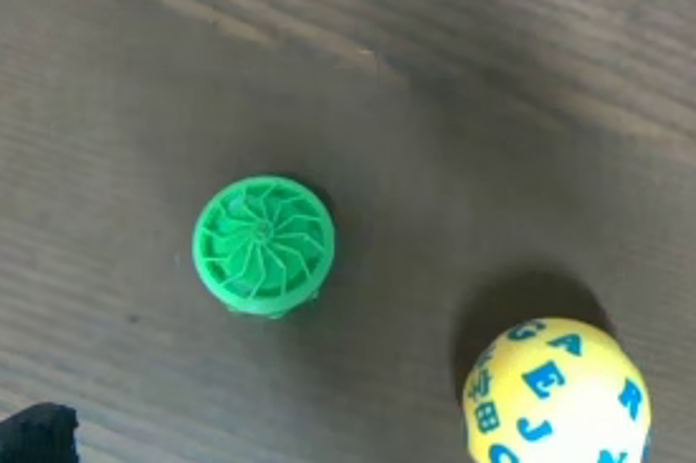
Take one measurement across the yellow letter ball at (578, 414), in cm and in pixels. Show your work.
True size ≈ 6.3 cm
Edges: (464, 414), (651, 414)
Size in pixels = 651 - 464 = 187 px
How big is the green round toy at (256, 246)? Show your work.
True size ≈ 5.3 cm
Edges: (191, 246), (335, 246)
Size in pixels = 335 - 191 = 144 px
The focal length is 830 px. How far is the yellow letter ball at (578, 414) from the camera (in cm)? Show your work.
Depth = focal length × true size / size in pixels = 830 × 6.3 / 187 = 28.0 cm
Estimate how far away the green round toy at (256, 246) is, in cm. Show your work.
Depth = focal length × true size / size in pixels = 830 × 5.3 / 144 = 30.5 cm
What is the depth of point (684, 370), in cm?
34.1
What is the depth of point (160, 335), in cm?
31.2
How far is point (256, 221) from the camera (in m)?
0.307
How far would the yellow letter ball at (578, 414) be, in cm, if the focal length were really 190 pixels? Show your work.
Depth = focal length × true size / size in pixels = 190 × 6.3 / 187 = 6.4 cm
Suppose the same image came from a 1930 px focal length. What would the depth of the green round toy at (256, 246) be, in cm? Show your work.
Depth = focal length × true size / size in pixels = 1930 × 5.3 / 144 = 71.0 cm
